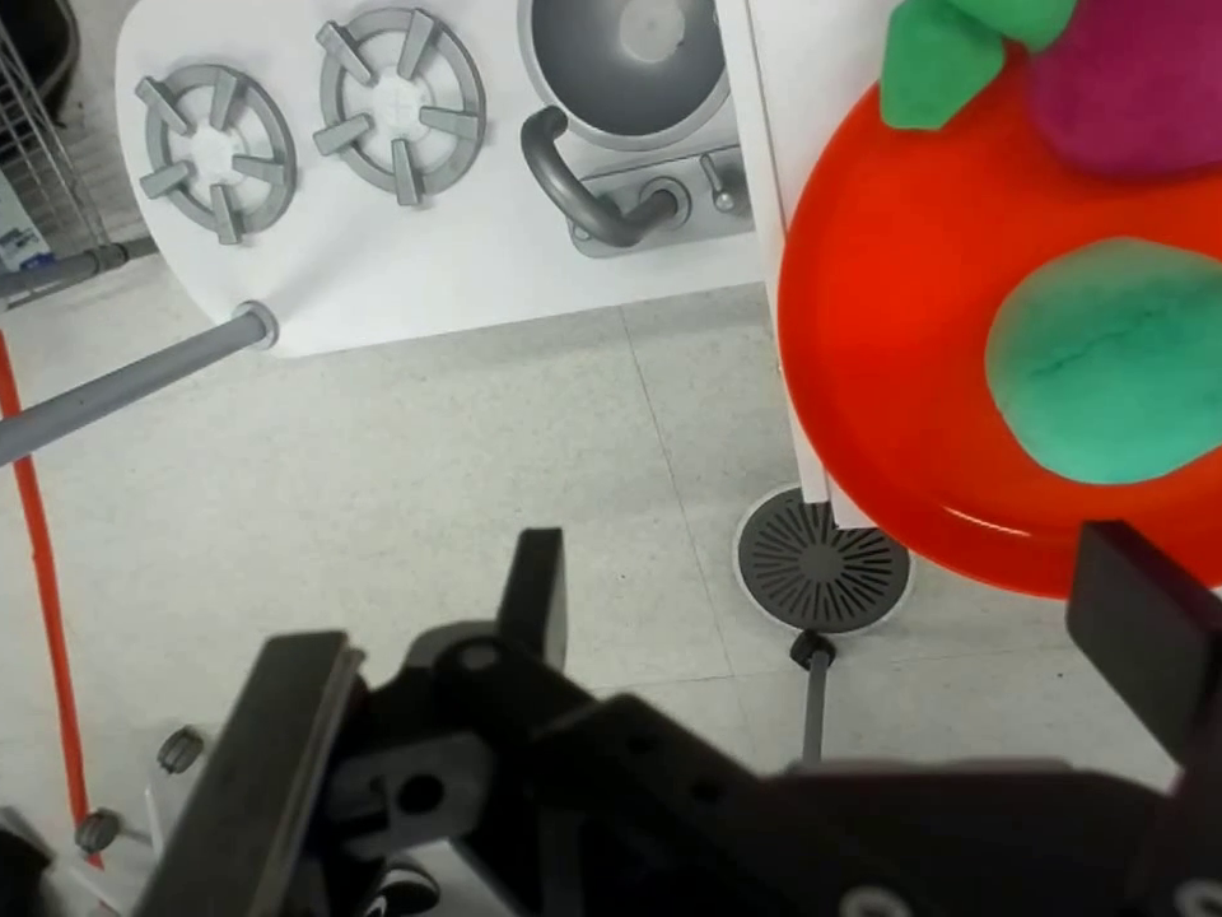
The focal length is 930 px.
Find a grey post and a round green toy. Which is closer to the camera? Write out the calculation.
Grey post: pixel (69, 414), depth ≈ 62.1 cm
Round green toy: pixel (1141, 363), depth ≈ 22.0 cm
Depths: 22.0 < 62.1
Closer to the camera: round green toy
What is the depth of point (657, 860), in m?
0.081
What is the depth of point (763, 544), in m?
1.213
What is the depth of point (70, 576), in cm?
170.5
